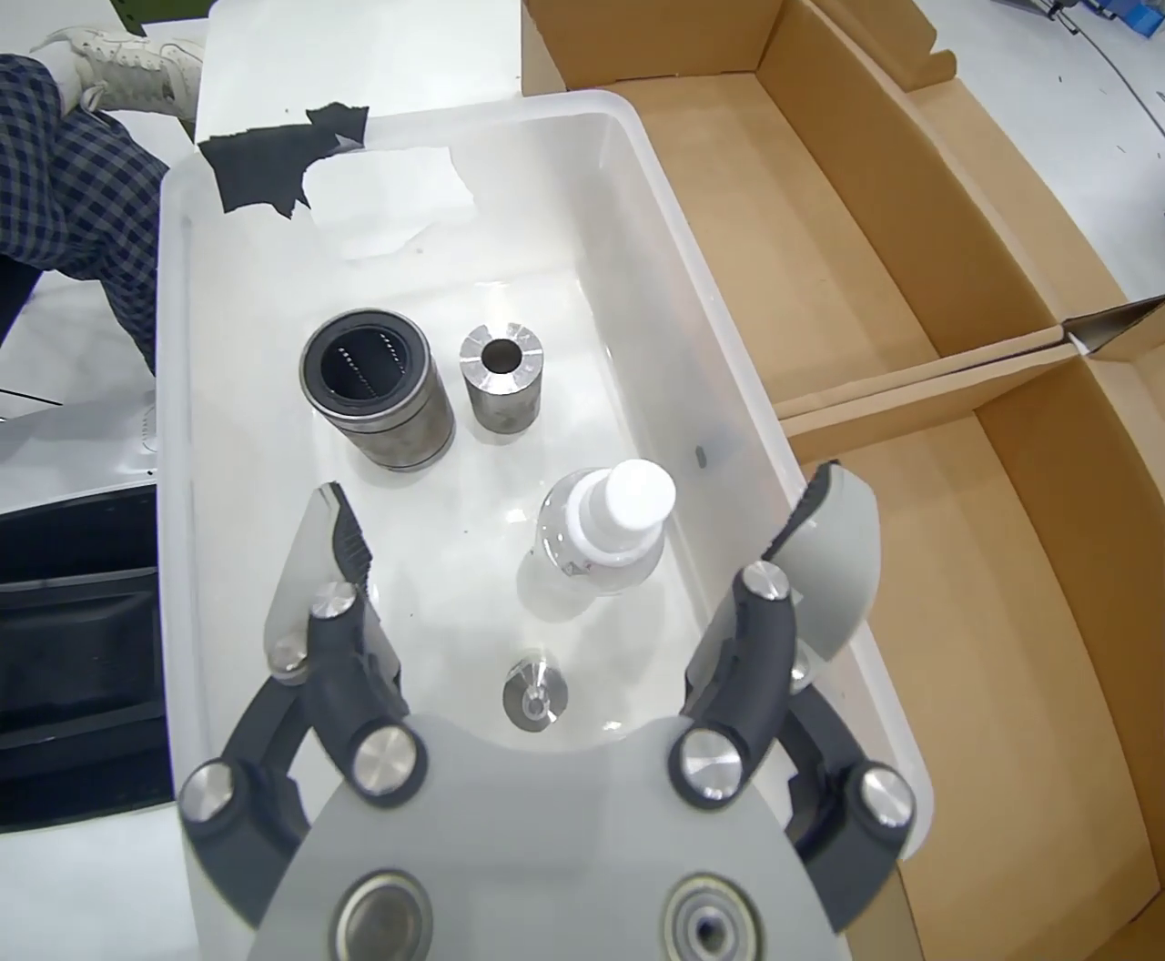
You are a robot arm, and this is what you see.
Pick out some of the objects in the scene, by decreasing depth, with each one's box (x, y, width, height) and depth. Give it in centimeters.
1. white plastic bin: [158, 92, 775, 756]; 23.6 cm
2. silver metal cylinder: [460, 323, 83, 111]; 20.7 cm
3. silver metal cylinder: [300, 309, 154, 162]; 20.2 cm
4. black tape: [198, 103, 171, 115]; 17.0 cm
5. silver metal cylinder: [502, 653, 67, 80]; 15.9 cm

